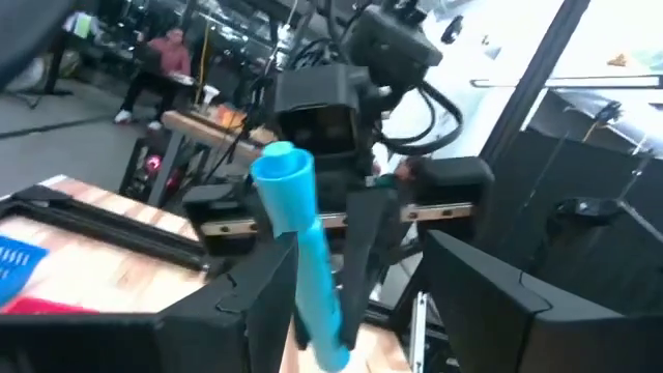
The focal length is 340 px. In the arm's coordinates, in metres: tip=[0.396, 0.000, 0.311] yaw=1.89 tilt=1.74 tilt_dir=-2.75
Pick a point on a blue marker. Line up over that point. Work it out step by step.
Blue marker: at (282, 170)
Where the gripper would land: below the image
Error right in the image ≈ -0.034 m
Error up in the image ≈ -0.004 m
Image right, in the arm's axes = (cos(yaw), sin(yaw)) = (cos(1.89), sin(1.89)) = (-0.314, 0.949)
Image up, in the arm's axes = (-sin(yaw), cos(yaw)) = (-0.949, -0.314)
Move = error right × image right + error up × image up = -0.034 × (-0.314, 0.949) + (-0.004) × (-0.949, -0.314) = (0.014, -0.031) m
Target = tip + move = (0.396, 0.000) + (0.014, -0.031) = (0.410, -0.031) m
Distance to move = √(0.014² + (-0.031)²) = 0.034 m
Lined up before the move (within 0.02 m)? 0.034 ≥ 0.02, so no
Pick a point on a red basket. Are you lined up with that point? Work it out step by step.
Red basket: at (28, 306)
Where the gripper would land: below the image
Error right in the image ≈ -0.252 m
Error up in the image ≈ 0.211 m
Image right, in the arm's axes = (cos(yaw), sin(yaw)) = (cos(1.89), sin(1.89)) = (-0.314, 0.949)
Image up, in the arm's axes = (-sin(yaw), cos(yaw)) = (-0.949, -0.314)
Move = error right × image right + error up × image up = -0.252 × (-0.314, 0.949) + 0.211 × (-0.949, -0.314) = (-0.121, -0.305) m
Target = tip + move = (0.396, 0.000) + (-0.121, -0.305) = (0.275, -0.305) m
Distance to move = √((-0.121)² + (-0.305)²) = 0.328 m
Lined up (within 0.02 m)? 0.328 ≥ 0.02, so no
